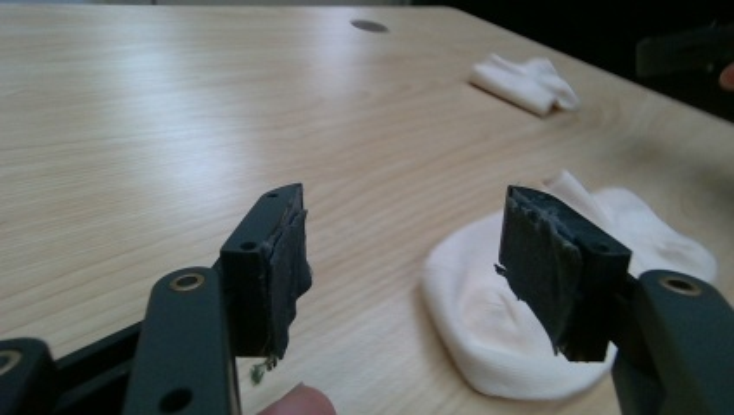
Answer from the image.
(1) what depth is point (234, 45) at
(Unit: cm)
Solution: 34.0 centimetres
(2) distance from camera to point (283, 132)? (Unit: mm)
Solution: 241 millimetres
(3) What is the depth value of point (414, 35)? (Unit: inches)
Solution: 18.7 inches
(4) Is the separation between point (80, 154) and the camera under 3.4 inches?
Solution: No
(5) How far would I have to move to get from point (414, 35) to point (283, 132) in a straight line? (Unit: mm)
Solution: 312 millimetres
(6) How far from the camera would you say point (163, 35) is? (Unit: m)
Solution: 0.332 metres
